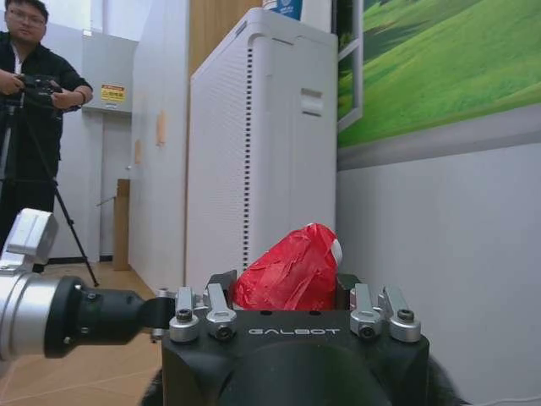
Distance of the point at (124, 134) from the lens in m? 3.19 m
Distance of the point at (256, 38) from the lens in m? 0.85 m
Distance of the point at (224, 164) from the lens in m? 0.98 m
Distance of the point at (30, 104) from the lens in m? 1.82 m
Distance of the point at (69, 270) from the lens in m? 2.59 m
Distance of the point at (470, 81) from the lens in m? 0.83 m
